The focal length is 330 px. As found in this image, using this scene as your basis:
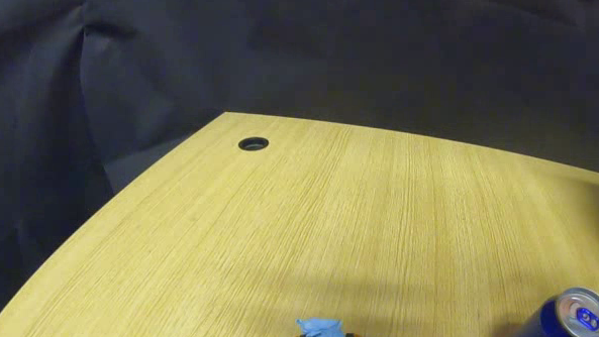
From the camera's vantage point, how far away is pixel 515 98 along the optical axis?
1.354 ft

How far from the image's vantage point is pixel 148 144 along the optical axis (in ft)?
2.028

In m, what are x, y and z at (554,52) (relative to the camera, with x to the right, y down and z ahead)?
(0.370, -0.214, 0.345)

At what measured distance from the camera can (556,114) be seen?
0.396m

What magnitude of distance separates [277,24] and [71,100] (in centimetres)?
39.8

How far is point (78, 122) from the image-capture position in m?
0.509

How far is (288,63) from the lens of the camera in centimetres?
49.7

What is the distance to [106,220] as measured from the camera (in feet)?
1.096

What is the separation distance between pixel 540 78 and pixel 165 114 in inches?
26.53

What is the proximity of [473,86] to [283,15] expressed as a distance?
0.314m

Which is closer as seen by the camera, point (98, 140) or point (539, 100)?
point (539, 100)

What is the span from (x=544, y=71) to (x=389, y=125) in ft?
0.918

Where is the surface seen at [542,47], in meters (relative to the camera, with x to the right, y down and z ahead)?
(0.350, -0.220, 0.349)

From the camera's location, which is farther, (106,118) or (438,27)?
(106,118)

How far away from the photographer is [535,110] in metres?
0.408

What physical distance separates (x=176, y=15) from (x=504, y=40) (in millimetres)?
538

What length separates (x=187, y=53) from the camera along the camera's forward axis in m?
0.535

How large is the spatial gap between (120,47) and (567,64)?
75.4 cm

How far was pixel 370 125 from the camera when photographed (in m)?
0.518

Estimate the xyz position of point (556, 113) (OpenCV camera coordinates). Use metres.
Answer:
(0.406, -0.117, 0.396)

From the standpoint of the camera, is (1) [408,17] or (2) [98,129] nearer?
(1) [408,17]
